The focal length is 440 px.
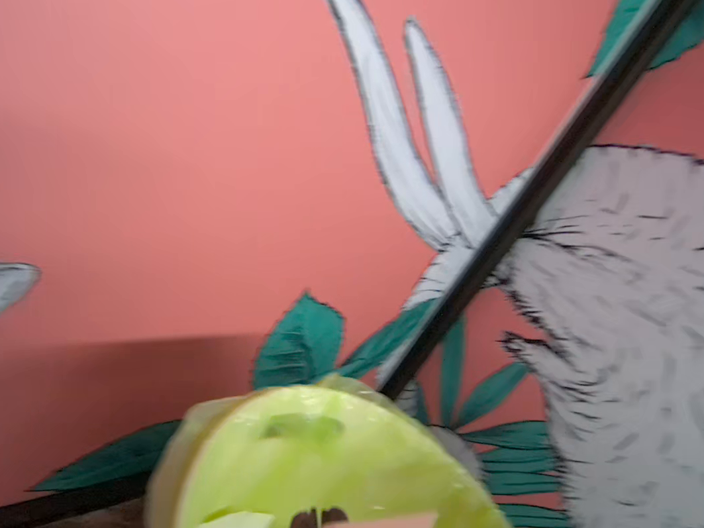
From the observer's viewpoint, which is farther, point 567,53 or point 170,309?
point 567,53

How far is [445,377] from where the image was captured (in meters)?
0.767

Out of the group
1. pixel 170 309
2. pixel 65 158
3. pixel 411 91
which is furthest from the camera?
pixel 411 91

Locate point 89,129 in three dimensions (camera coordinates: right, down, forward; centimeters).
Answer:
(-18.5, -8.8, 29.8)

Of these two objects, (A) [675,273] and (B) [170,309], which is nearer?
(B) [170,309]

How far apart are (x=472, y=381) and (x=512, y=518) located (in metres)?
0.189

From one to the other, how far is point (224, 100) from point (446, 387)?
0.580m

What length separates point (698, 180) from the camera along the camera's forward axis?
57.0 cm

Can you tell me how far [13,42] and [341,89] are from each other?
25.2 centimetres

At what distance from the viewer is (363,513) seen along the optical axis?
15.73 inches

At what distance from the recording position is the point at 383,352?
0.757 meters

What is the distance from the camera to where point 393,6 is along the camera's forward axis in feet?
1.315

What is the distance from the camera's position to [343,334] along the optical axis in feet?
2.138

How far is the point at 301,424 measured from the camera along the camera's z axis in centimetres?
36.0

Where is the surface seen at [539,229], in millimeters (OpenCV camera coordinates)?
(271, -46, 690)

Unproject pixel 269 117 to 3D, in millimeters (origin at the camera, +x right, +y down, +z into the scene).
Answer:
(-73, -118, 384)

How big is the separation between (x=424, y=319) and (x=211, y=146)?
50.3cm

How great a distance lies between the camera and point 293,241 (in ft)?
1.592

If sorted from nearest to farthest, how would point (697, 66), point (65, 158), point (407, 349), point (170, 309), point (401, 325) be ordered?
1. point (65, 158)
2. point (170, 309)
3. point (697, 66)
4. point (401, 325)
5. point (407, 349)

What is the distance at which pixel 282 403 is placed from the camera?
333 millimetres

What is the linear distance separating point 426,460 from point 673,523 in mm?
377

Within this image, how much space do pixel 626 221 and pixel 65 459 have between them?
73.1 centimetres

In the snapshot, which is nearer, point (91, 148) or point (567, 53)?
point (91, 148)
